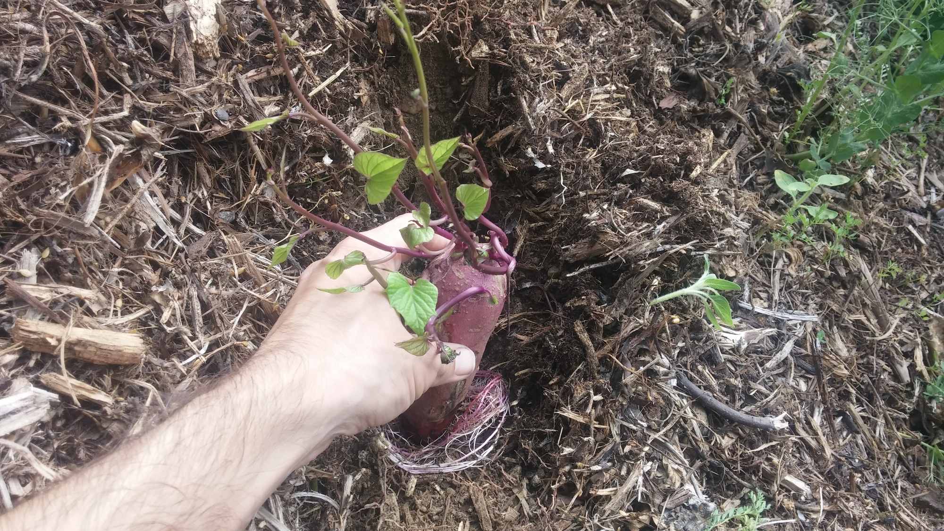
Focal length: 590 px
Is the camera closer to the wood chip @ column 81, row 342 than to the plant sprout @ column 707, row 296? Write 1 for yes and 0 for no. 1
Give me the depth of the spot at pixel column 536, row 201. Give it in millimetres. approximately 521 millimeters
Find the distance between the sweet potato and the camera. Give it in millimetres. approximately 440 millimeters
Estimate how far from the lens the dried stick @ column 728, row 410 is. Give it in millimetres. approximately 482 millimeters
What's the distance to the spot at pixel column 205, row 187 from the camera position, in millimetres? approximately 454 millimeters
